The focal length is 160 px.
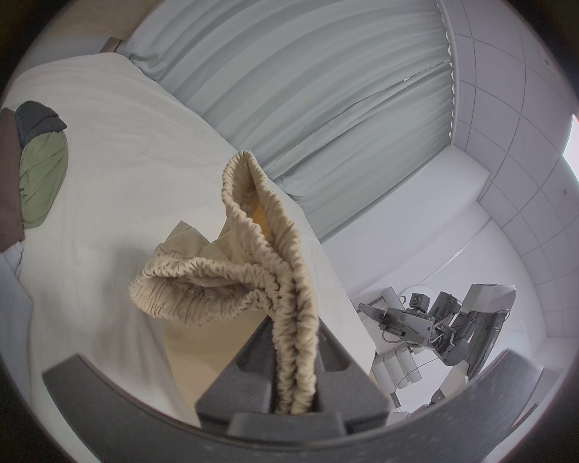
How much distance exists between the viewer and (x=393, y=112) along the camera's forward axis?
3.425 ft

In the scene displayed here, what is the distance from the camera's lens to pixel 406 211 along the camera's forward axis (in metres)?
1.82

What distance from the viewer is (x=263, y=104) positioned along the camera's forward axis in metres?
0.84

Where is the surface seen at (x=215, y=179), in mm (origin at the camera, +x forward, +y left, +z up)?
(492, 255, 182)

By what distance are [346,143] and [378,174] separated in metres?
0.68

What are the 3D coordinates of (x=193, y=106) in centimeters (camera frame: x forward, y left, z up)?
(70.0, 58.6, 76.7)

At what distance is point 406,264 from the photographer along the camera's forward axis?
6.117ft

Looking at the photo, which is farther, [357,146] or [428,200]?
[428,200]

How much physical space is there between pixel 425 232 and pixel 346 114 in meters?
1.81

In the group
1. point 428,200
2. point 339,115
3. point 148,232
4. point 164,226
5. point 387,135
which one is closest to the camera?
point 148,232

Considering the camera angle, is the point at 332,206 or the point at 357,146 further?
the point at 332,206

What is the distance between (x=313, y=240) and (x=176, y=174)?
977 millimetres

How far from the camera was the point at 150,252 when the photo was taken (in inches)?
7.42

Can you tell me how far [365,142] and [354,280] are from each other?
67.89 inches

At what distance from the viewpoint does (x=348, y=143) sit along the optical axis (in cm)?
122.1

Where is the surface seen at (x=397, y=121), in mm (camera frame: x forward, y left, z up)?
(1119, -1037, 1067)

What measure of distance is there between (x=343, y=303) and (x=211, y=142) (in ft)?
3.68

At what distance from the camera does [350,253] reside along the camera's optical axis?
2.10m

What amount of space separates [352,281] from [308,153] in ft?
5.81

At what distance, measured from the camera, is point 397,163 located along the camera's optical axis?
1565 mm

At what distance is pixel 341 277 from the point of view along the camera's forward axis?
2.11 meters

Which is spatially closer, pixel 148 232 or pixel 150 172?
pixel 148 232

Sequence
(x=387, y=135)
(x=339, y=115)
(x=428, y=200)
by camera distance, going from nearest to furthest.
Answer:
(x=339, y=115) < (x=387, y=135) < (x=428, y=200)
